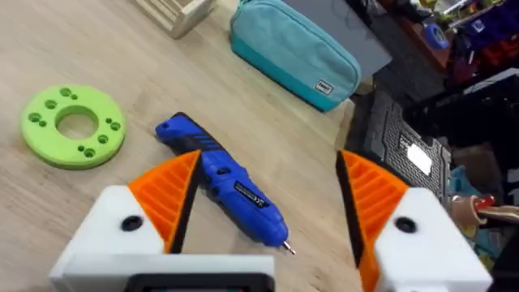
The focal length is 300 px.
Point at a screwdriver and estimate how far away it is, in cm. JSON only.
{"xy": [223, 191], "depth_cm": 33.9}
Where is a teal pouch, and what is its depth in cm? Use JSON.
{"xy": [292, 52], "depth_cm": 46.2}
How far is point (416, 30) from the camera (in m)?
1.20
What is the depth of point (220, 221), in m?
0.36
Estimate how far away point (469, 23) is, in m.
3.22
